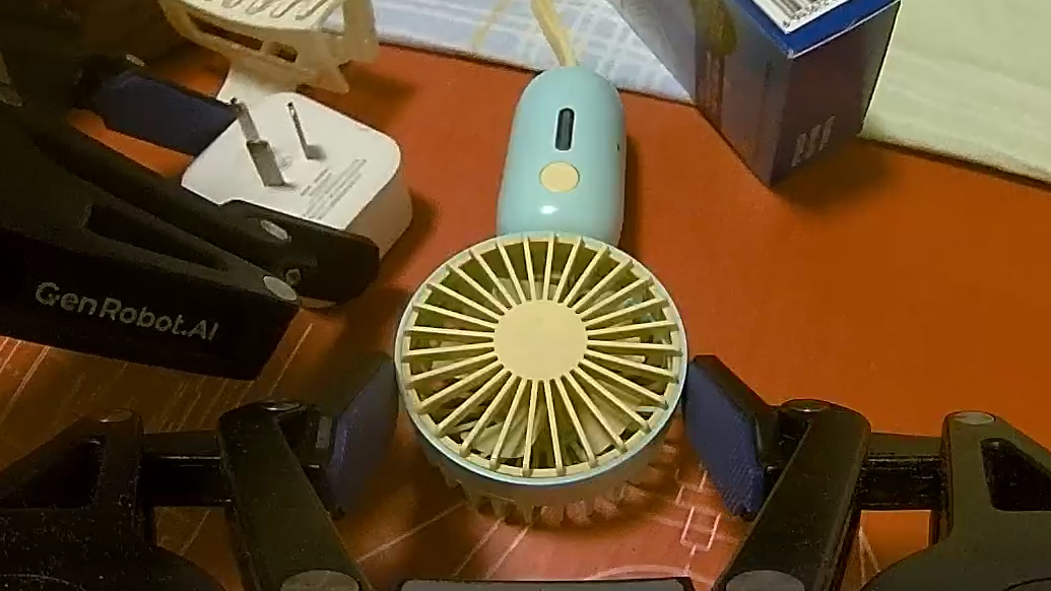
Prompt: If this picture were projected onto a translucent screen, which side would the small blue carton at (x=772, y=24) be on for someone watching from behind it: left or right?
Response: left

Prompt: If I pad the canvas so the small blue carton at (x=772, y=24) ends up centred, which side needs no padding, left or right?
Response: left

